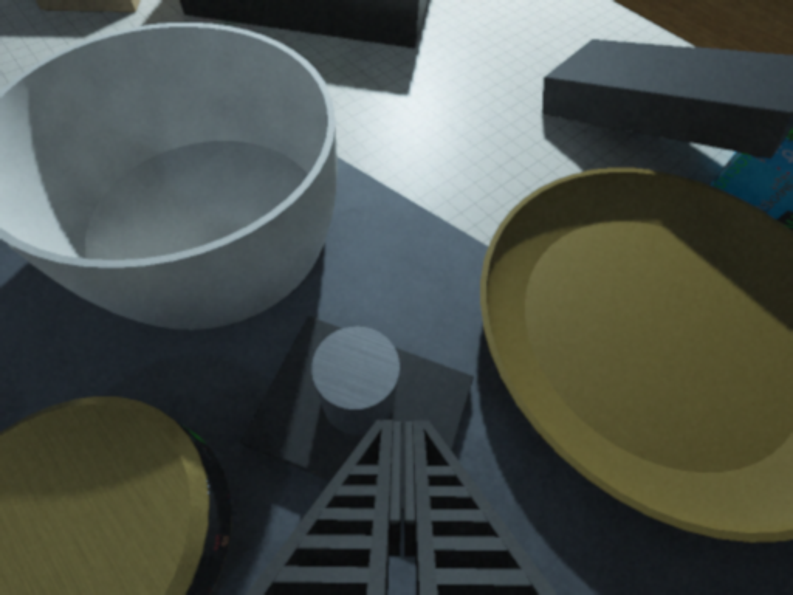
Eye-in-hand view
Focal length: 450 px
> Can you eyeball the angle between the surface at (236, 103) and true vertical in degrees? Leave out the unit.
9
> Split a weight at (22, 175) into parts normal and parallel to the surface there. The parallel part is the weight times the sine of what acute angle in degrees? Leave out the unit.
86
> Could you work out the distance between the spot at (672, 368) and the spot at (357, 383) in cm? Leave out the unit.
14.7
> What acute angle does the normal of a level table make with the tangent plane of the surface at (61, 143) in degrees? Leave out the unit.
6
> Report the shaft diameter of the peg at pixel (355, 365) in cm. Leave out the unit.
2.9
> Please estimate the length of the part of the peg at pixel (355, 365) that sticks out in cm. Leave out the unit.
3.6
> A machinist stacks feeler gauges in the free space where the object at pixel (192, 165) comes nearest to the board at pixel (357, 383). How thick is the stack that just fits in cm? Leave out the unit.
1.5
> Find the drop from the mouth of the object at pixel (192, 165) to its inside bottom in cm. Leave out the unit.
5.9
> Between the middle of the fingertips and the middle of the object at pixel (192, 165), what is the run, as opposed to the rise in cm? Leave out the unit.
15.0
